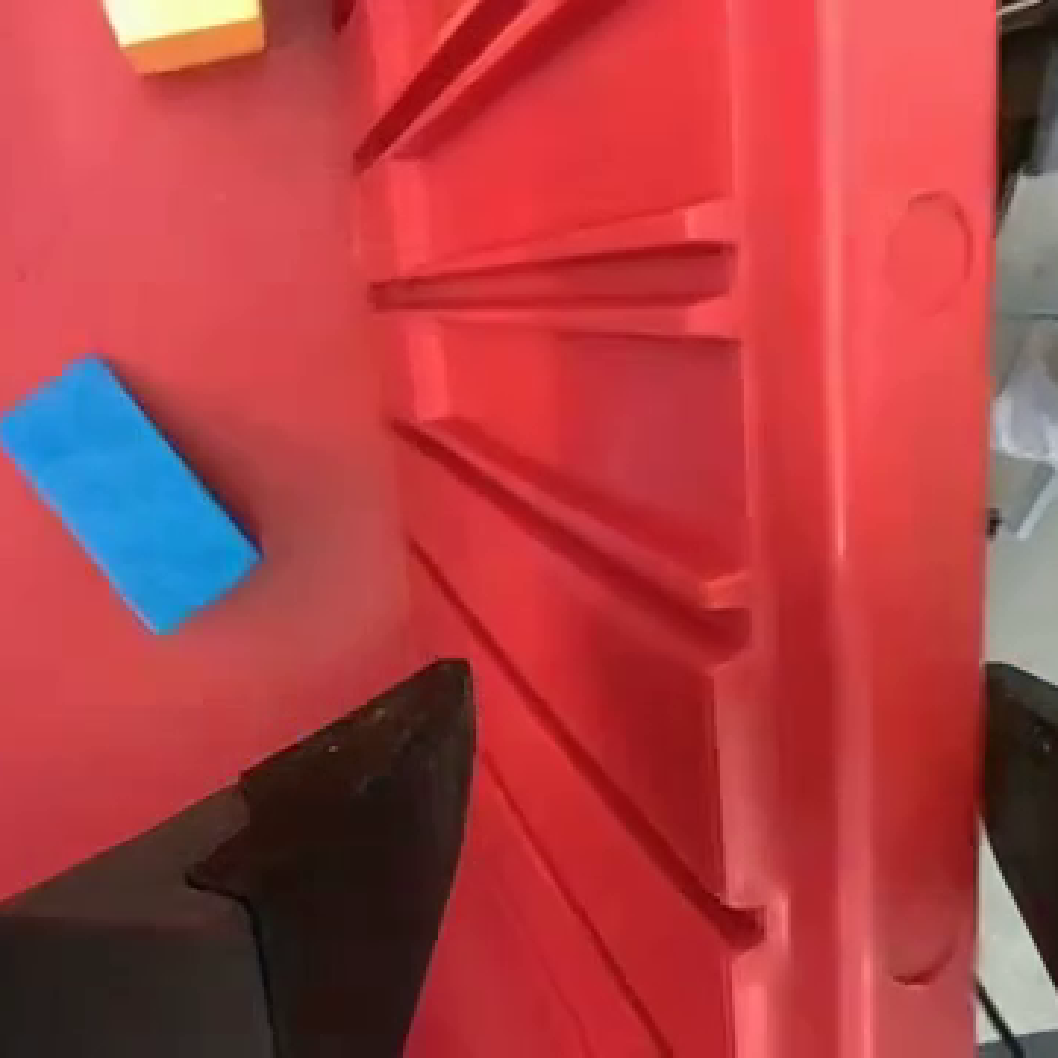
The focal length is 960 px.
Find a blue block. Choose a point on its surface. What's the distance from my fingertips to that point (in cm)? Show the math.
Where the fingertips would meet: at (722, 704), depth ≈ 11.0 cm
Blue block: at (171, 553), depth ≈ 21.3 cm
Ahead = object depth - fingertip depth = 21.3 - 11.0 = 10.3 cm
Right of the fingertips ≈ -11.4 cm
Down from the fingertips ≈ -1.5 cm
Total distance = sqrt(ahead^2 + right^2 + down^2) = sqrt(10.3^2 + (-11.4)^2 + (-1.5)^2) = 15.4 cm
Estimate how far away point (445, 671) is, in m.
0.102
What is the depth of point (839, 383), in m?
0.079
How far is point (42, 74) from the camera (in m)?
0.213
